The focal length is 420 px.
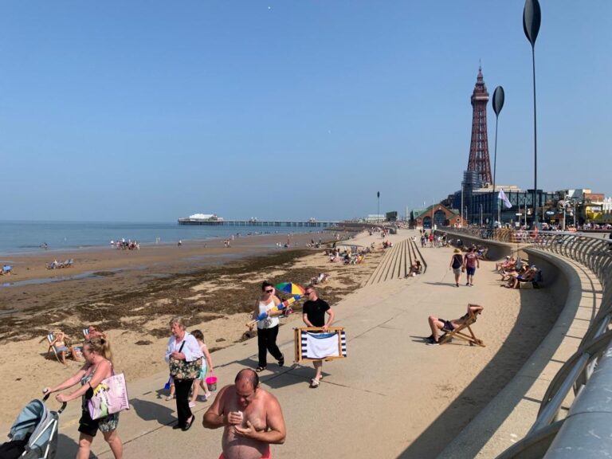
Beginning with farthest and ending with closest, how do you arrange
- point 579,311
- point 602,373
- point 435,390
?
point 579,311
point 435,390
point 602,373

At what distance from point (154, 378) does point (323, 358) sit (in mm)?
3165

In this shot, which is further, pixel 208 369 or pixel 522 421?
pixel 208 369

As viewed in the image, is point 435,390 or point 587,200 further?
point 587,200

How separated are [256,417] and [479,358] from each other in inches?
204

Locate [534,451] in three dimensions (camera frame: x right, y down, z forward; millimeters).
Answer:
(781, 760, 1432)

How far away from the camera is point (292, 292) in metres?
7.10

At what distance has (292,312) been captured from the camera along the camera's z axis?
12.7 meters

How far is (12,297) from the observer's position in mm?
18297

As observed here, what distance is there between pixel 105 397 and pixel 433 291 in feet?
35.5

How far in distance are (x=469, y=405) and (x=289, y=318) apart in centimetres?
711

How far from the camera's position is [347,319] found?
381 inches

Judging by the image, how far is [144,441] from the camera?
177 inches

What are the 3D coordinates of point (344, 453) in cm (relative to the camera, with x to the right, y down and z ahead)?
(38, 219, 410)

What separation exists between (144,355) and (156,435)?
504 cm

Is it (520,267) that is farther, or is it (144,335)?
(520,267)

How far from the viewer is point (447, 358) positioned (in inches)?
269

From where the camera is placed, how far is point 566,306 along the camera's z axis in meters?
7.71

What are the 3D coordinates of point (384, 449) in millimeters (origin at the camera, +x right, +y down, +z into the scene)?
(781, 2185, 4164)

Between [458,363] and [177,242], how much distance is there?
62.2 m

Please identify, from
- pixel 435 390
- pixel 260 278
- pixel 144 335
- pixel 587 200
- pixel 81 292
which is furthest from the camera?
pixel 587 200

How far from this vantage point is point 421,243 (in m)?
38.6

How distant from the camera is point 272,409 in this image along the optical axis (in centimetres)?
283
